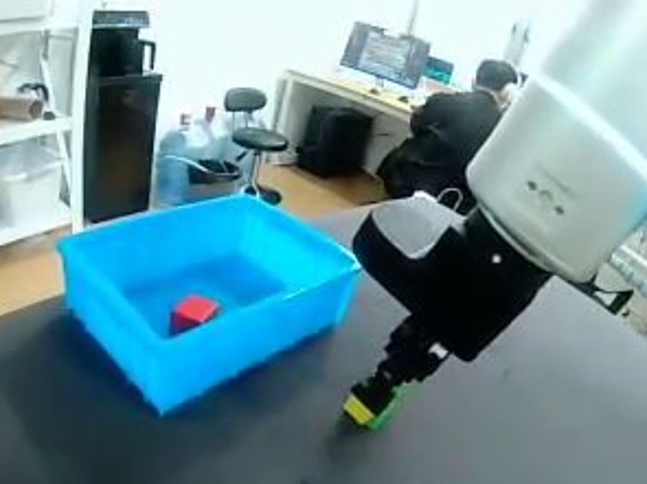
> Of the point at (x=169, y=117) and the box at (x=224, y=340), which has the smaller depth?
the box at (x=224, y=340)
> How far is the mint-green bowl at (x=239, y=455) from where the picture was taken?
no mint-green bowl in this image
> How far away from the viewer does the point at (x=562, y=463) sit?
35.4 cm
